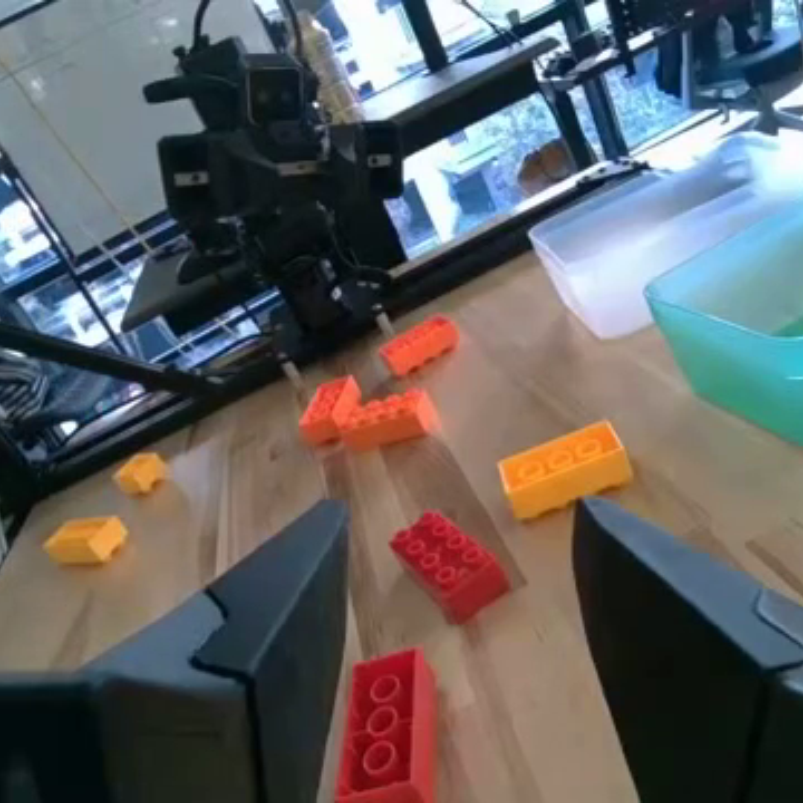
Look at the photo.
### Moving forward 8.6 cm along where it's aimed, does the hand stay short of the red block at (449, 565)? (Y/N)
Y

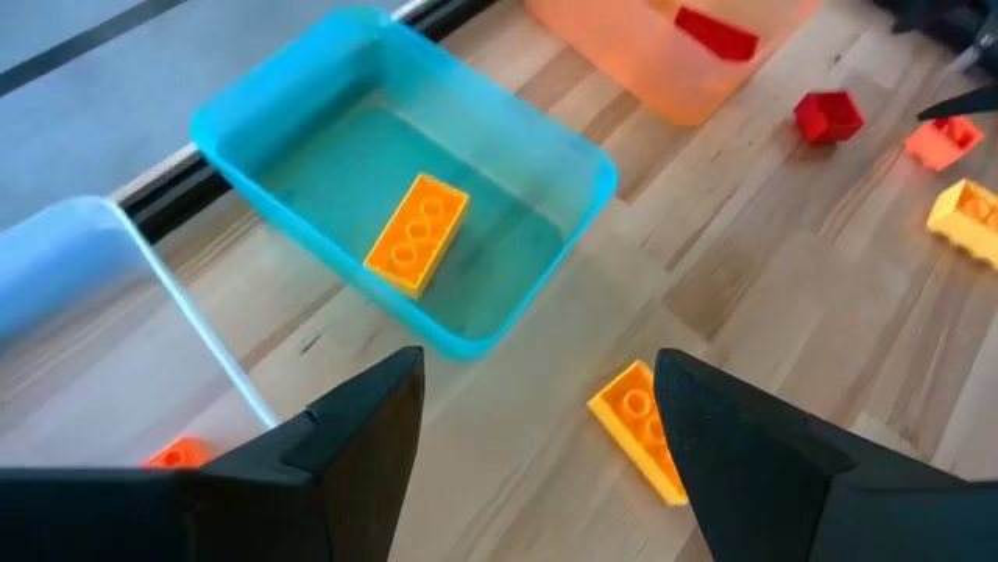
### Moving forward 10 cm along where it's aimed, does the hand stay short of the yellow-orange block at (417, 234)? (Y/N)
Y

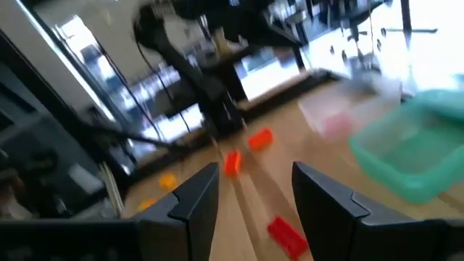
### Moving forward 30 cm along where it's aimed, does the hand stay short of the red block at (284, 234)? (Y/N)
N

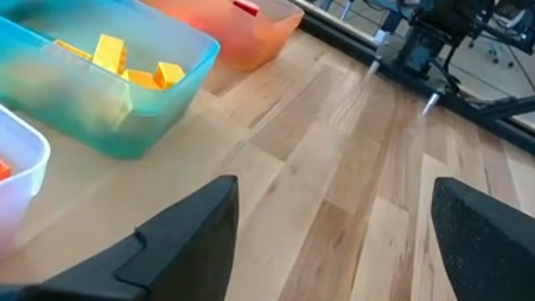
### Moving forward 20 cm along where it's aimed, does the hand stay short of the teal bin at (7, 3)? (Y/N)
Y

